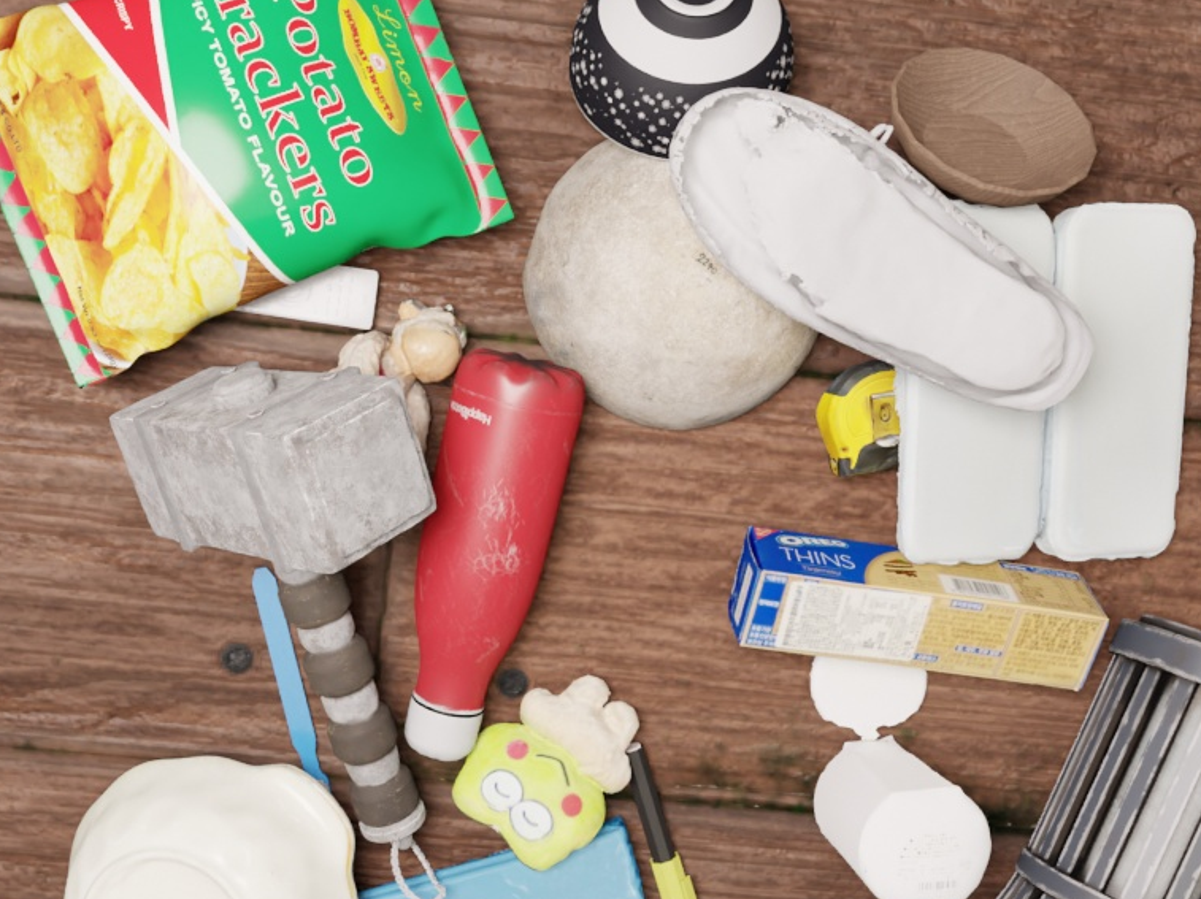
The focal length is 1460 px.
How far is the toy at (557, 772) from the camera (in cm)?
86.8
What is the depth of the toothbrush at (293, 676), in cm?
87.1
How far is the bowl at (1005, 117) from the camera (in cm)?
80.8
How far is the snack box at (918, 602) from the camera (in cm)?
85.3
